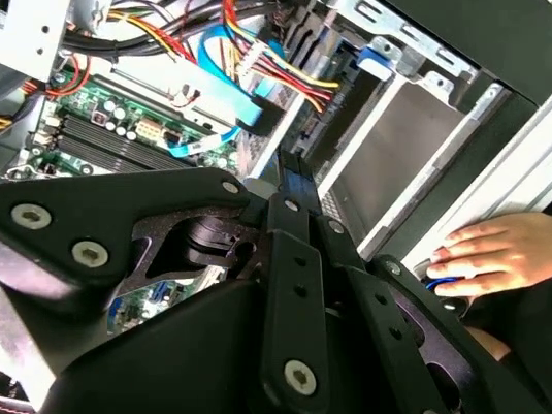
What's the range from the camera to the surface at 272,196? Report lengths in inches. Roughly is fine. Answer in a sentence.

The surface at 272,196 has a depth from the camera of 5 inches.

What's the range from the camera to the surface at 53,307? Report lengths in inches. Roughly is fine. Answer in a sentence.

The surface at 53,307 has a depth from the camera of 3 inches.

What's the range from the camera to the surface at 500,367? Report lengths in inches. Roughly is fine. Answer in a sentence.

The surface at 500,367 has a depth from the camera of 4 inches.

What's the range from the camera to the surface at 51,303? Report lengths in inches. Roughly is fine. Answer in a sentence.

The surface at 51,303 has a depth from the camera of 3 inches.

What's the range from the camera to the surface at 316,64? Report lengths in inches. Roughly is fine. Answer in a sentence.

The surface at 316,64 has a depth from the camera of 8 inches.

